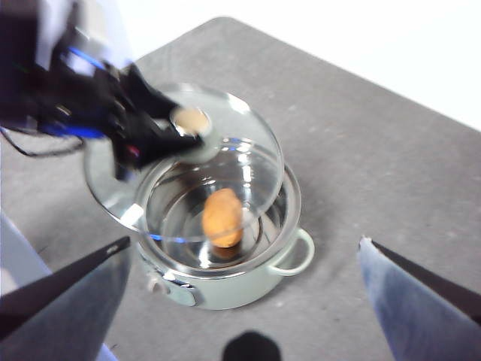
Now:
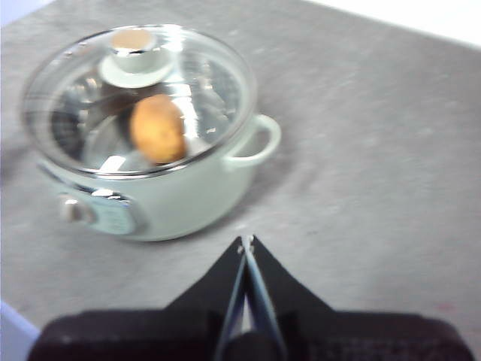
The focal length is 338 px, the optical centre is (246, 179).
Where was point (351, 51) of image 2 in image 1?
[395, 140]
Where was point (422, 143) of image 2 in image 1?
[445, 247]
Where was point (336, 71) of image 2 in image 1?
[378, 160]
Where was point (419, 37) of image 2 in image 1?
[463, 132]
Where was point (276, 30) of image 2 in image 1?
[329, 109]
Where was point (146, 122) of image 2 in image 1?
[213, 216]
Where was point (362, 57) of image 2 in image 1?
[405, 148]
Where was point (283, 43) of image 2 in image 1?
[334, 124]
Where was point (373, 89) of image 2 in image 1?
[409, 184]
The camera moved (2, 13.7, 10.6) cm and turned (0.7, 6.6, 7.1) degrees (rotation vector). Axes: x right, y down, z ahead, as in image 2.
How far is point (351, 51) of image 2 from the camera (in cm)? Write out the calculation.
Match in image 1: (395, 140)
Lens distortion: small
Corrected for the turn = (395, 140) rotated by (-0.7, -6.6, -7.1) degrees = (345, 131)
Parallax in y = 131 - 51 = 80 px
Pixels from centre = 131 - 179 = -48 px
Depth = (focal length * move down - pixels from centre * move ahead) / parallax = (338 * 13.7 - (-48) * 10.6) / 80 = (4630.6 - (-508.8)) / 80 = 5139.4 / 80 = 64.2 cm
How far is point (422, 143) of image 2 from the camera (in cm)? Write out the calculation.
Match in image 1: (445, 247)
Lens distortion: small
Corrected for the turn = (445, 247) rotated by (-0.7, -6.6, -7.1) degrees = (403, 226)
Parallax in y = 226 - 143 = 83 px
Pixels from centre = 226 - 179 = 47 px
Depth = (focal length * move down - pixels from centre * move ahead) / parallax = (338 * 13.7 - 47 * 10.6) / 83 = (4630.6 - 498.2) / 83 = 4132.4 / 83 = 49.8 cm
